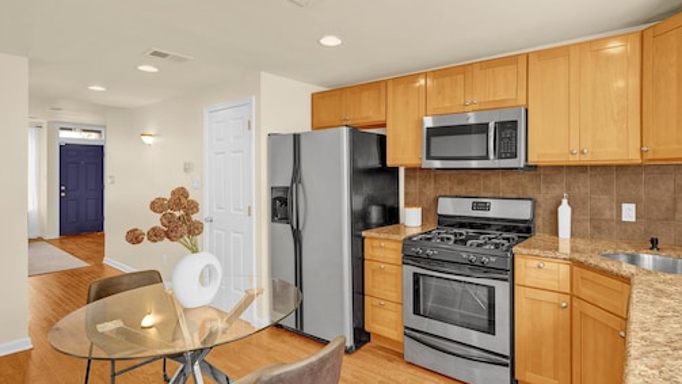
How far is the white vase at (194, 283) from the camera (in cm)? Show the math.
Edges: (196, 252), (196, 307)
Physical size ~ 27.1 cm
Size in pixels = 307 - 252 = 55 px
Focal length ~ 380 px
Depth = focal length * physical size / size in pixels = 380 * 27.1 / 55 = 187.2 cm
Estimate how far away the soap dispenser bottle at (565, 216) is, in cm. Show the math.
Edges: (564, 193), (564, 239)
Physical size ~ 32.6 cm
Size in pixels = 239 - 193 = 46 px
Depth = focal length * physical size / size in pixels = 380 * 32.6 / 46 = 269.3 cm
